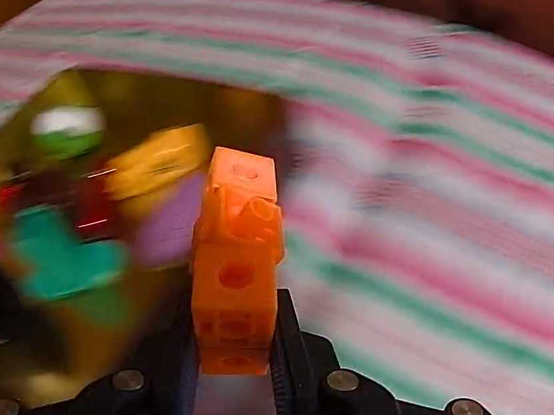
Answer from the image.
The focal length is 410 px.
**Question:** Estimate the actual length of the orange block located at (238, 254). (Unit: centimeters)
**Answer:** My estimate is 6.5 cm.

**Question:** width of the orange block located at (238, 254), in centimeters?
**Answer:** It measures about 2.1 cm.

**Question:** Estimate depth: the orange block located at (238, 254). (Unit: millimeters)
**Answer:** About 99 mm from the camera.

